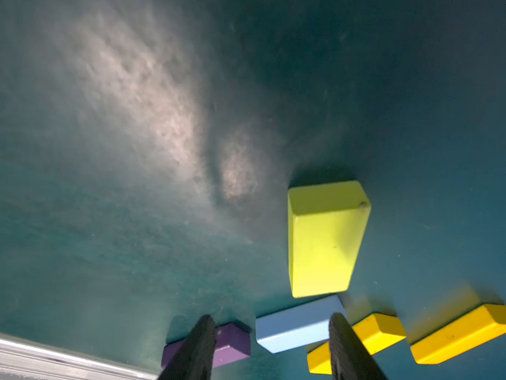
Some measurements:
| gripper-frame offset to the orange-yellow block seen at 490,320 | right: 168 millimetres, down: 93 millimetres, forward: 58 millimetres |
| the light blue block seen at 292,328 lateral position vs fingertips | right: 13 millimetres |
